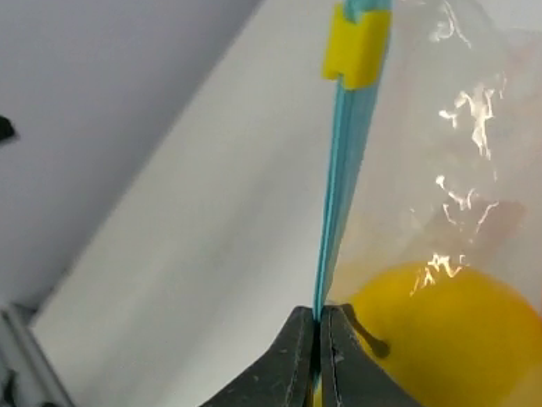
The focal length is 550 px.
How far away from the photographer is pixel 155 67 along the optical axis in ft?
2.48

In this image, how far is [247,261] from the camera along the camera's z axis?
48.6cm

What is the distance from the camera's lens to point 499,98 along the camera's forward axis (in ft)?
1.30

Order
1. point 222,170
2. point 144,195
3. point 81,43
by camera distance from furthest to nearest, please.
1. point 81,43
2. point 144,195
3. point 222,170

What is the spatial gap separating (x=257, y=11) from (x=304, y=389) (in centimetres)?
64.8

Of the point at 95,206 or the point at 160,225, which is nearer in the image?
the point at 160,225

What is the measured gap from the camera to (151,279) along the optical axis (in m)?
0.56

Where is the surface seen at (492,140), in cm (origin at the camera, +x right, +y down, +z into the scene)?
(16.0, -4.6, 38.3)

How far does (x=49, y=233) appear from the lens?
0.75 m

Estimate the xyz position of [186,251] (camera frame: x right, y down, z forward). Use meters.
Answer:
(-0.082, 0.047, 0.542)

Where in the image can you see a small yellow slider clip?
[354, 43]

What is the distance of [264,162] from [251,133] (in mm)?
48

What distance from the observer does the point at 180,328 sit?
0.50 meters

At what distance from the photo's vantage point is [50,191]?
2.413ft

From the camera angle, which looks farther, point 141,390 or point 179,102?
point 179,102

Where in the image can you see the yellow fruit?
[457,350]

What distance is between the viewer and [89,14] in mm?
689

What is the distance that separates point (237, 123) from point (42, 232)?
13.01 inches

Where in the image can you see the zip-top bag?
(471, 141)

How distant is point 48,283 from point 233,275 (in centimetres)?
40.0
